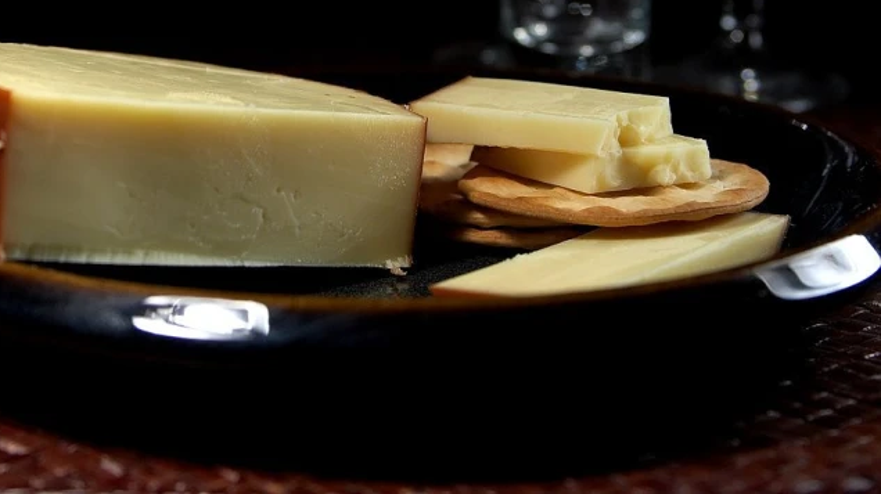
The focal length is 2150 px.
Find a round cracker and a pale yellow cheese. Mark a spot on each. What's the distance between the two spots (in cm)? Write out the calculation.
Round cracker: at (621, 204), depth ≈ 39.6 cm
Pale yellow cheese: at (182, 159), depth ≈ 38.1 cm
Offset in the image plane ≈ 8.0 cm
Depth offset = 39.6 - 38.1 = 1.5 cm
Straight-line distance = √(offset in the image plane² + depth offset²) = √(8.0² + 1.5²) = 8.1 cm
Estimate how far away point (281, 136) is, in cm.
38.9
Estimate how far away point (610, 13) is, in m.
0.636
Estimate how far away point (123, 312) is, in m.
0.333
